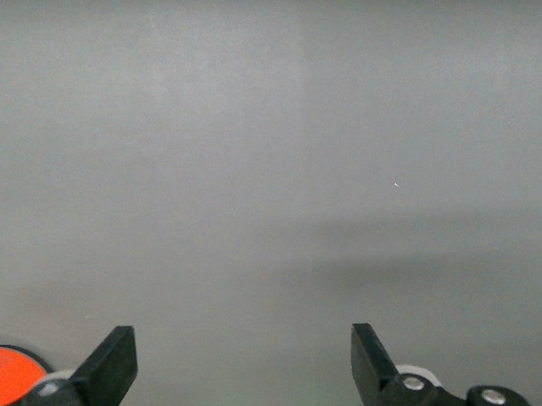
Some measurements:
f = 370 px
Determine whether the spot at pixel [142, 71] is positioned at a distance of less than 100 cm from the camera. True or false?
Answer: true
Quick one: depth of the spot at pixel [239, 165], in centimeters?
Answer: 56.3 cm, roughly.
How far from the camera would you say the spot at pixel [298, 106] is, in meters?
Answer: It's about 0.547 m away.
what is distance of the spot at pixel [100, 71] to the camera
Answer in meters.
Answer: Roughly 0.538 m.
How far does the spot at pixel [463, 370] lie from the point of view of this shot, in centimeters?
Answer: 62.5 cm.
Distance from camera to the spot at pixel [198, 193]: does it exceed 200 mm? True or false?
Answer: true
